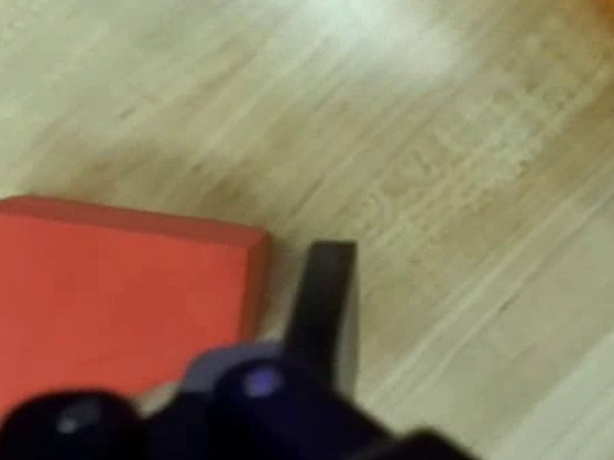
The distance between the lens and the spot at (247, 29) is 29 cm.
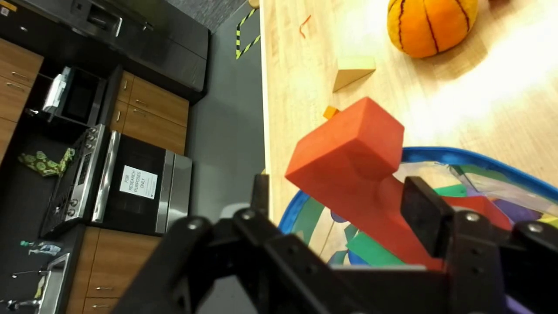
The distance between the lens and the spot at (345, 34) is 71 cm.
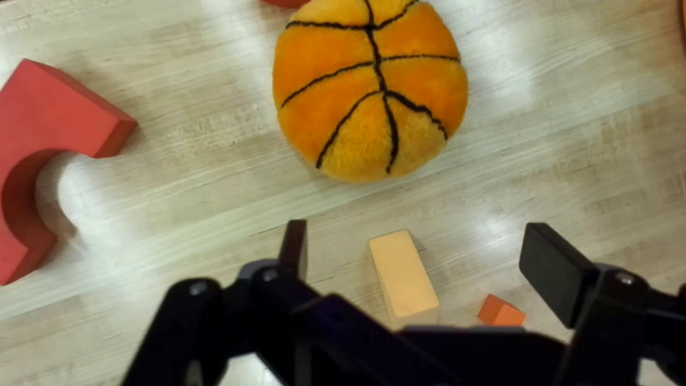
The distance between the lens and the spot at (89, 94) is 29 cm.
